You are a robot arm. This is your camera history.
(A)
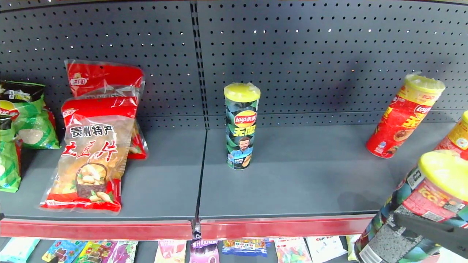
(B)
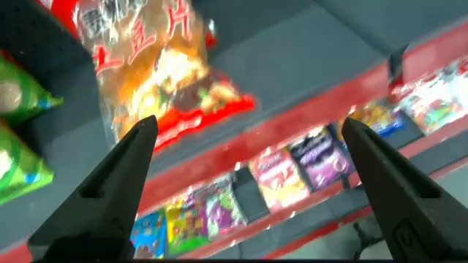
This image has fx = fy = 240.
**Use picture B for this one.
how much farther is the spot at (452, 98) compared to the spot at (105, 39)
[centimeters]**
That's about 34.1 centimetres.

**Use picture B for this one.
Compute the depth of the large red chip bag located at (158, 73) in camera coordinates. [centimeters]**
26.0 centimetres.

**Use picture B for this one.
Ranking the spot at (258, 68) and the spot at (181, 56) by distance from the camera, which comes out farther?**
The spot at (258, 68) is further.

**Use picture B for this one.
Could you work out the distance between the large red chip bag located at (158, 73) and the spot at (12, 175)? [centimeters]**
Approximately 24.2 centimetres.

